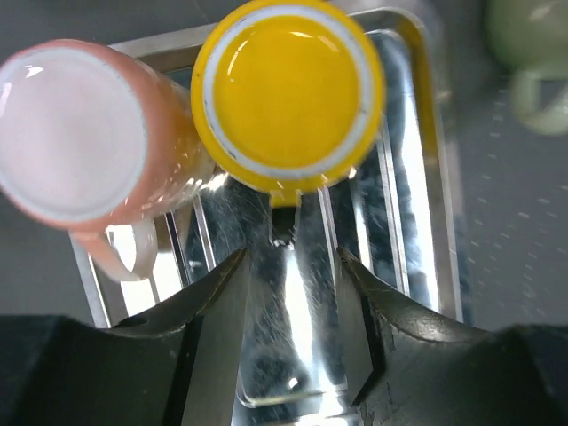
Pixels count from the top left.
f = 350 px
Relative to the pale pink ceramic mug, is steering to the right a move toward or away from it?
away from
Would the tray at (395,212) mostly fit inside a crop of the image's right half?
yes
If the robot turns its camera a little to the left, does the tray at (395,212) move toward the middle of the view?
no
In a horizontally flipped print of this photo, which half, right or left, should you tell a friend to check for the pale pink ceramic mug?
right
